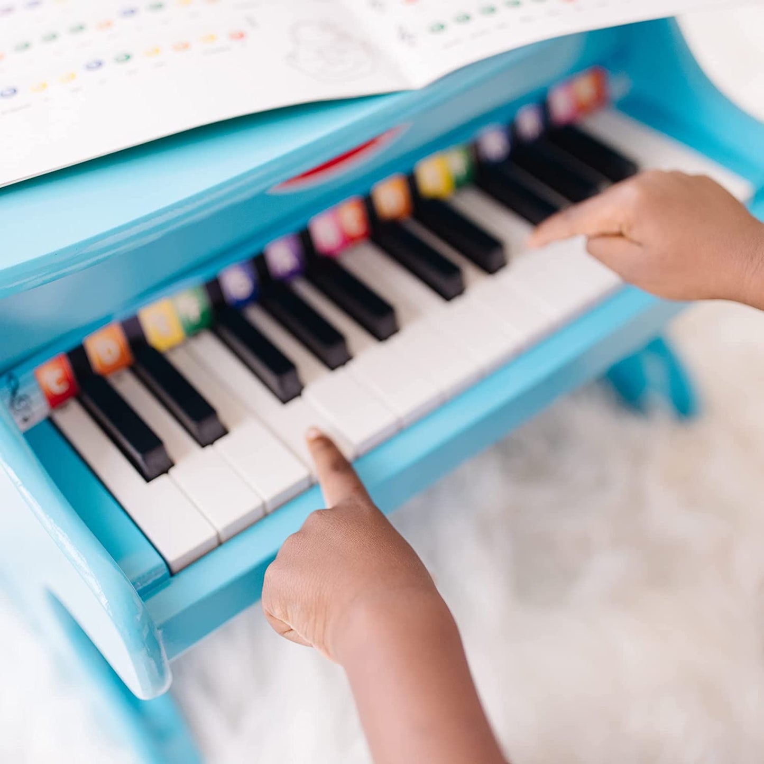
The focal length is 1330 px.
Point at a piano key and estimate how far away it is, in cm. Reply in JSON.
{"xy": [137, 493], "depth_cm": 48.5}
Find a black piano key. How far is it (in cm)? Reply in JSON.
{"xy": [125, 427], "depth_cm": 49.4}
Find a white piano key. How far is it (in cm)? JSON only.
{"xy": [195, 465], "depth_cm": 49.6}
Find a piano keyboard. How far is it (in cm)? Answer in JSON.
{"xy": [338, 341], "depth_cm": 52.5}
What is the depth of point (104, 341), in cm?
50.9
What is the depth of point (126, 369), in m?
0.521
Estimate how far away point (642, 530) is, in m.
0.702
